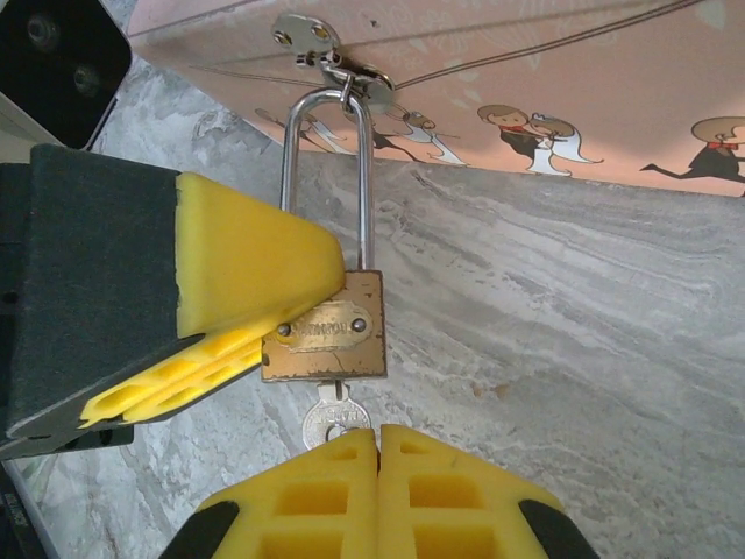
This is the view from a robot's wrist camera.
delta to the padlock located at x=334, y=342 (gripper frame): 0.9 cm to the left, 1.9 cm up, 1.1 cm forward
